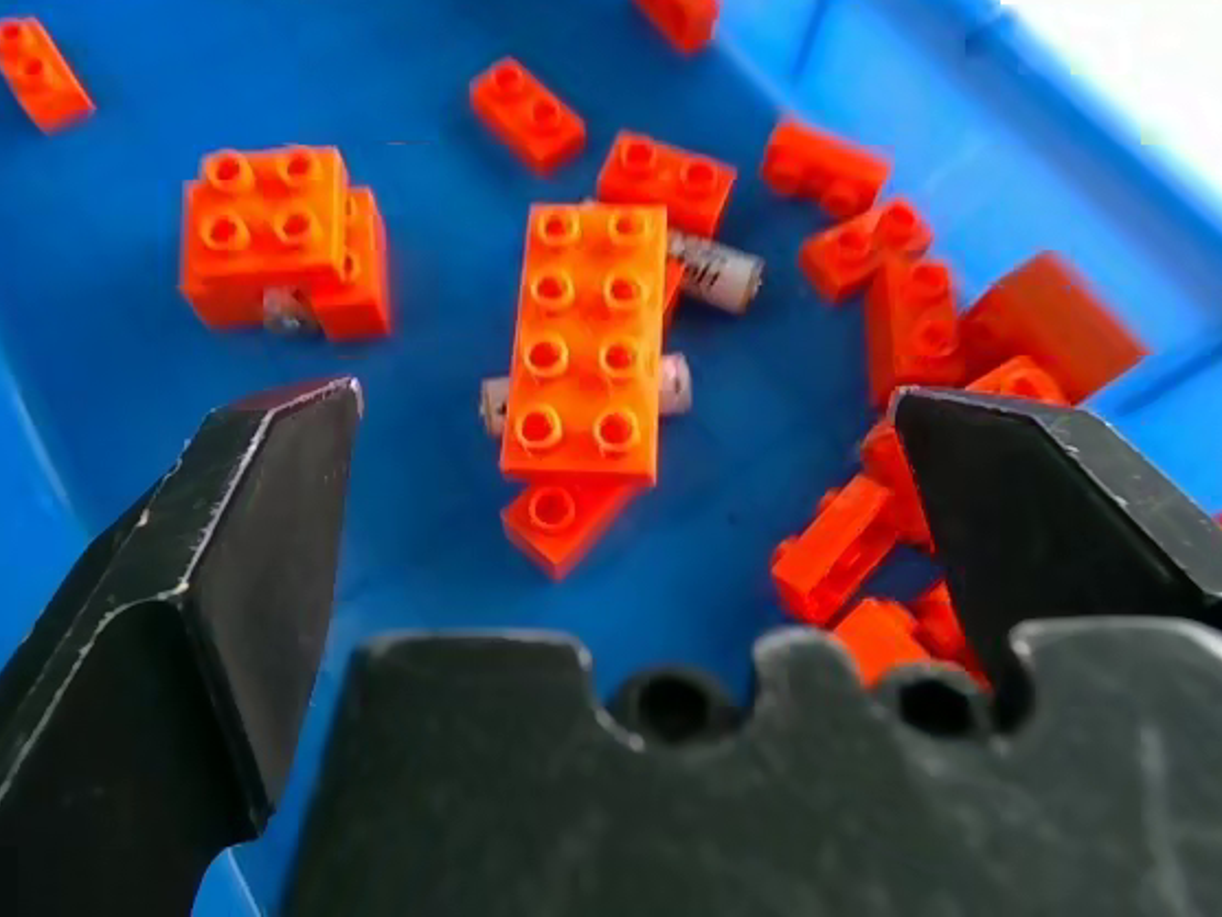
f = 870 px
camera proximity the battery at (722, 275) vs the larger orange block at (582, 413): larger orange block
real distance the larger orange block at (582, 413) to the battery at (722, 275) (mm): 57
distance camera to the orange brick at (558, 521) (mm): 176
the larger orange block at (582, 413) grasp width (mm): 29
